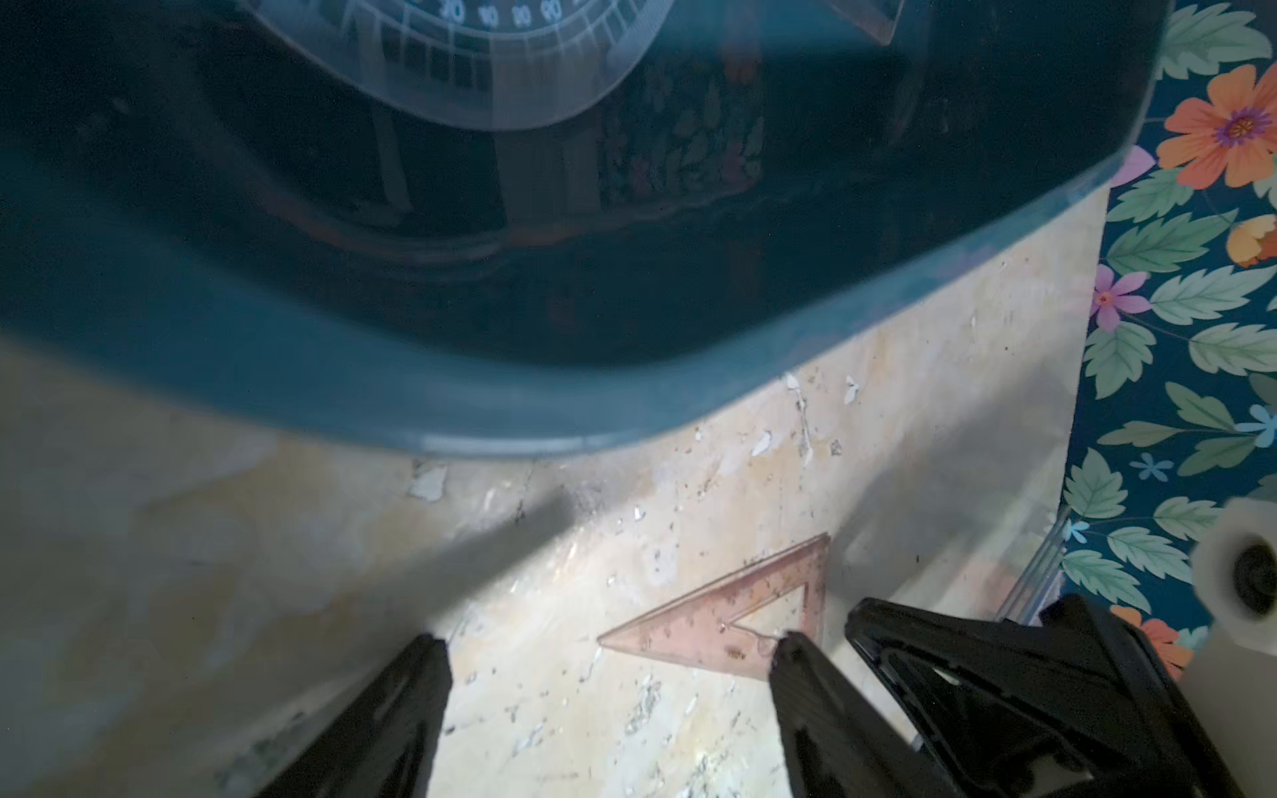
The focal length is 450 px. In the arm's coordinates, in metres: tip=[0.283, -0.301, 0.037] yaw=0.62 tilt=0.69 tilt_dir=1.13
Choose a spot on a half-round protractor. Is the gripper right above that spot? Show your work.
Half-round protractor: pixel (497, 90)
Where the gripper would land: (561, 595)
Offset right in the image ≈ -0.015 m
Offset up in the image ≈ 0.105 m
Image right, in the arm's axes = (cos(yaw), sin(yaw)) = (cos(0.62), sin(0.62)) = (0.814, 0.581)
Image up, in the arm's axes = (-sin(yaw), cos(yaw)) = (-0.581, 0.814)
Move = offset right × image right + offset up × image up = -0.015 × (0.814, 0.581) + 0.105 × (-0.581, 0.814) = (-0.073, 0.077) m
Goal = tip + move = (0.283, -0.301) + (-0.073, 0.077) = (0.210, -0.224) m
Distance to move = √((-0.073)² + 0.077²) = 0.106 m
Lined up (within 0.02 m)? 0.106 ≥ 0.02, so no
